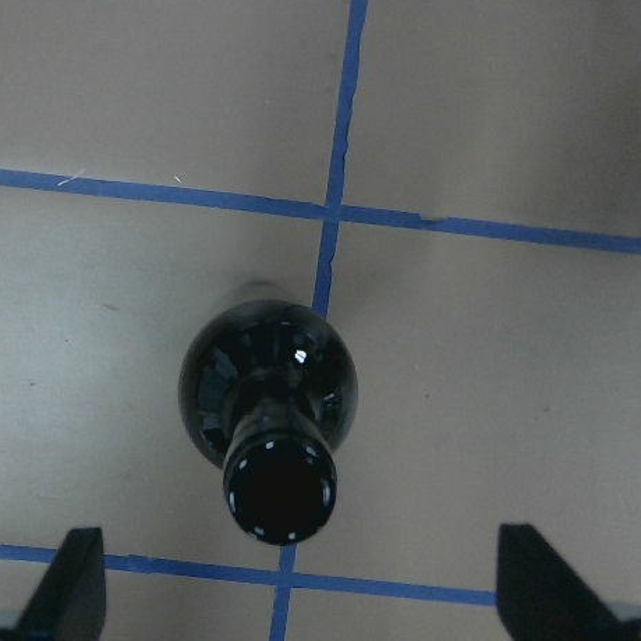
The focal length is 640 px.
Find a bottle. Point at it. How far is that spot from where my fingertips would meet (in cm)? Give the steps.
Where the fingertips would meet: pixel (296, 540), depth ~ 16.0 cm
Bottle: pixel (268, 379), depth ~ 21.9 cm
Forward = object depth - fingertip depth = 21.9 - 16.0 = 5.9 cm
Right of the fingertips ~ -0.5 cm
Down from the fingertips ~ -3.3 cm
Distance = sqrt(forward**2 + right**2 + down**2) = sqrt(5.9**2 + (-0.5)**2 + (-3.3)**2) = 6.8 cm
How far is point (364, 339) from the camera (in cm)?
40.6
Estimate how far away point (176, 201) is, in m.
0.395
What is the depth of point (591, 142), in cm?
39.4
